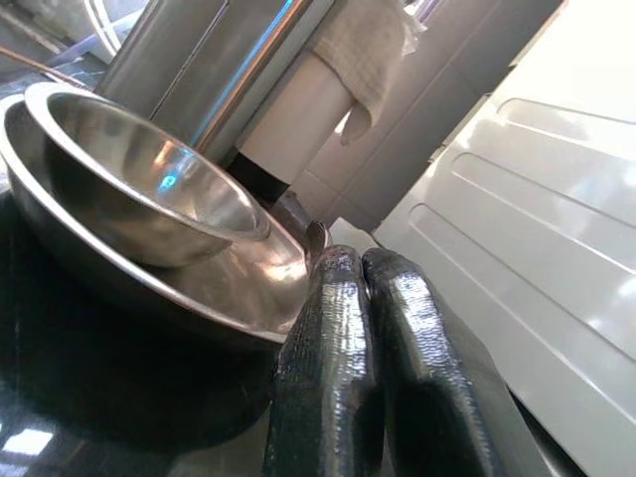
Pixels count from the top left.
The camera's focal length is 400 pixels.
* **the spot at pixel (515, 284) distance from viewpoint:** 37.8 cm.
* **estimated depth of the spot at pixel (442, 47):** 63.8 cm.
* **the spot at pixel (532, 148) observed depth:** 44.0 cm.
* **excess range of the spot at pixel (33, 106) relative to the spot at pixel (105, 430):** 3.0 cm.
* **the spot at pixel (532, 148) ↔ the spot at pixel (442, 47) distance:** 29.0 cm.
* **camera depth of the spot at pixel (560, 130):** 42.5 cm.
